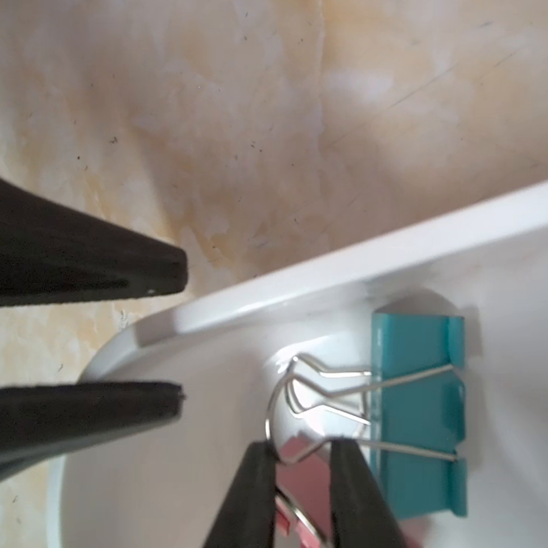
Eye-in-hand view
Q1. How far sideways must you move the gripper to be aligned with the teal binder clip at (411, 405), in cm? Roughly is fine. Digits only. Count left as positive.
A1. -3

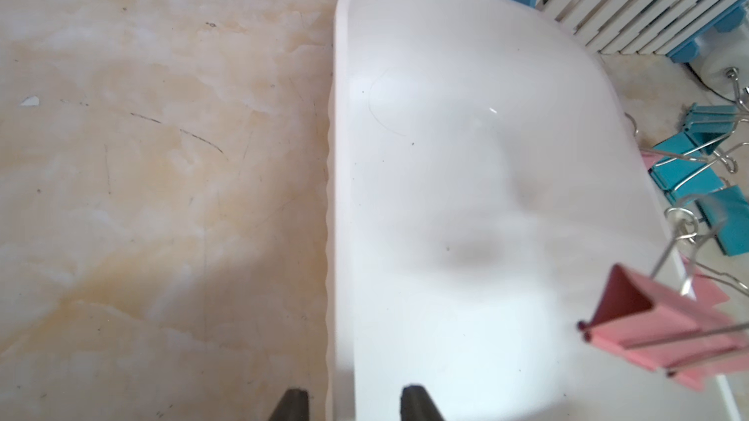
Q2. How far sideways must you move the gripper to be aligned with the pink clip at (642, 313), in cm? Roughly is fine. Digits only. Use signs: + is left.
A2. -9

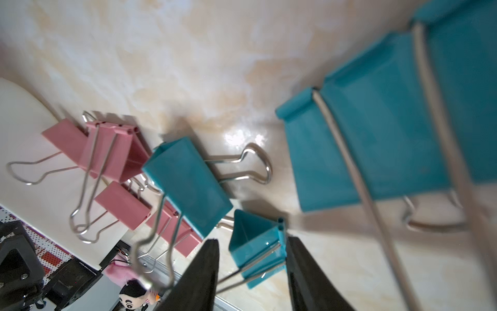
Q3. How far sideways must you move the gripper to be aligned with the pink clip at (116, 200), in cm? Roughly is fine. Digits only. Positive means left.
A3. 14

